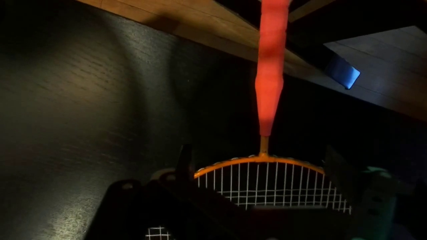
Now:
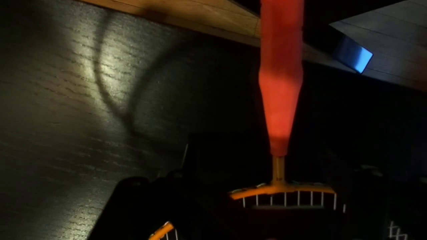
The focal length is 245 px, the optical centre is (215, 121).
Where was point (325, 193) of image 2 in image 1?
[295, 165]
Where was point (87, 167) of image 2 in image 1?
[130, 134]
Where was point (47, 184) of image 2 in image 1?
[101, 144]
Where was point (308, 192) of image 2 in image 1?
[283, 163]
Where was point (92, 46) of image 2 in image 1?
[144, 53]
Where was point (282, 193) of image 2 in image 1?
[265, 162]
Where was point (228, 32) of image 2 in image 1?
[233, 43]
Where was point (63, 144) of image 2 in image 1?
[116, 117]
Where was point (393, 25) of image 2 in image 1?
[381, 48]
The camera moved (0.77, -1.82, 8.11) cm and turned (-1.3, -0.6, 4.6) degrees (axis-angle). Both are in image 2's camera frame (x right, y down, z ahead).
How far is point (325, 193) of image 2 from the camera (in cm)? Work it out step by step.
In image 1: (295, 165)
Lens distortion: small
With the camera's turn undone = (295, 165) rotated by (1.3, 0.6, -4.6) degrees = (301, 153)
Parallax in y = 153 - 193 = -40 px
Pixels from centre = 153 - 121 = 32 px
Depth = (focal length * move down - pixels from centre * move ahead) / parallax = (245 * (-1.82) - 32 * 8.11) / (-40) = (-445.9 - 259.52) / (-40) = -705.42 / (-40) = 17.6 cm
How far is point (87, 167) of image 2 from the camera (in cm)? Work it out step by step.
In image 1: (130, 134)
Lens distortion: small
With the camera's turn undone = (130, 134) rotated by (1.3, 0.6, -4.6) degrees = (134, 135)
Parallax in x = 134 - 87 = 47 px
Pixels from centre = 134 - 215 = -81 px
Depth = (focal length * move right - pixels from centre * move ahead) / parallax = (245 * 0.77 - (-81) * 8.11) / 47 = (188.65 - (-656.91)) / 47 = 845.56 / 47 = 18.0 cm
